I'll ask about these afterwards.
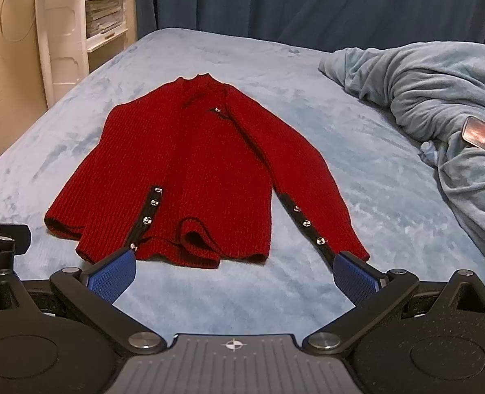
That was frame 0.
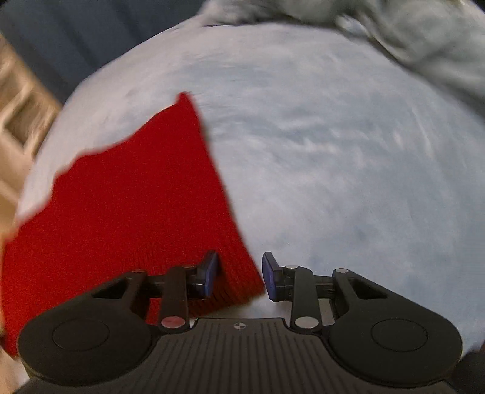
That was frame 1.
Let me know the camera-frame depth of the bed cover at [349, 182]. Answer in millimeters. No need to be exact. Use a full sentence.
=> The camera sees the bed cover at [349, 182] at a depth of 198 mm.
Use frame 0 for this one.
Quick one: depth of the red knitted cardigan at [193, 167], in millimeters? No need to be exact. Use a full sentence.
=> The red knitted cardigan at [193, 167] is at a depth of 490 mm.
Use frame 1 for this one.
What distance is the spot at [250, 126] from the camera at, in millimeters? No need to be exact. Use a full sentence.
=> Looking through the camera, the spot at [250, 126] is about 278 mm away.
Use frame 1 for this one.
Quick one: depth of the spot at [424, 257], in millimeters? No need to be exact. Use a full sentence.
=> From the lens, the spot at [424, 257] is about 140 mm away.
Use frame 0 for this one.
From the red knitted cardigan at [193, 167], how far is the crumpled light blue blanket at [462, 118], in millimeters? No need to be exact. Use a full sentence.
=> The distance separating the red knitted cardigan at [193, 167] and the crumpled light blue blanket at [462, 118] is roughly 626 mm.
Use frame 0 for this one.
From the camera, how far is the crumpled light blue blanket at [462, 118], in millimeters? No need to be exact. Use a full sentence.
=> The crumpled light blue blanket at [462, 118] is at a depth of 575 mm.
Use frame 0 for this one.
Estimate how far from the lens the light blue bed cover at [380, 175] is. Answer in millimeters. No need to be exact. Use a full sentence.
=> Relative to the camera, the light blue bed cover at [380, 175] sits at a depth of 630 mm.
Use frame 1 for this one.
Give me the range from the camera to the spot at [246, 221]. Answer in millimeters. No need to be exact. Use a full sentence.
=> Measured from the camera, the spot at [246, 221] is 210 mm away.
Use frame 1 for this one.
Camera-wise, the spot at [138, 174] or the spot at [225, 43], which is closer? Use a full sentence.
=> Of the spot at [225, 43] and the spot at [138, 174], the one nearer the lens is the spot at [138, 174].
